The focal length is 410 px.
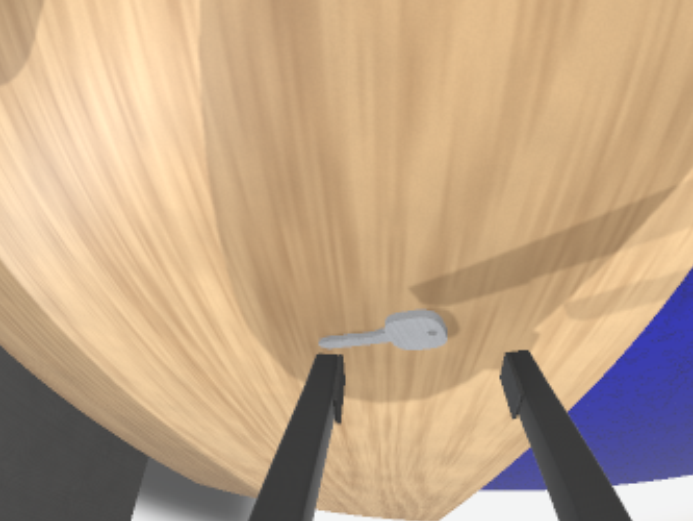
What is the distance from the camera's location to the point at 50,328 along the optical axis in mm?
252

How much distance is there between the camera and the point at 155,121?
107mm

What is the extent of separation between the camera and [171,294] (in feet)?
0.58

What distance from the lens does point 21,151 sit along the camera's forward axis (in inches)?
4.81

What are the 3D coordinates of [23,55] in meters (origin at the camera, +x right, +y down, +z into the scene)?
(-0.106, -0.065, 0.091)

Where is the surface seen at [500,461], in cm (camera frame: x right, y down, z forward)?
(13.0, 17.4, 30.3)

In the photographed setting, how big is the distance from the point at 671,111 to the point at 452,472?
0.36 metres

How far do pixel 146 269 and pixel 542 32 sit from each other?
0.17 metres

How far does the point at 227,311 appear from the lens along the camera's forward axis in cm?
17.8

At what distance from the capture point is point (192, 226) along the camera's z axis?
0.14 metres

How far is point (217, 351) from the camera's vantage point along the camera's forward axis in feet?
0.69

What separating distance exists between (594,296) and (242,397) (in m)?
0.22

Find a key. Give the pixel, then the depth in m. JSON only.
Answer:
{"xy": [400, 332], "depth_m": 0.159}

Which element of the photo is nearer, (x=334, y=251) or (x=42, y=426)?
(x=334, y=251)

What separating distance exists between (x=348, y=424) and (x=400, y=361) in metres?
0.11

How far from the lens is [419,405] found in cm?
22.3
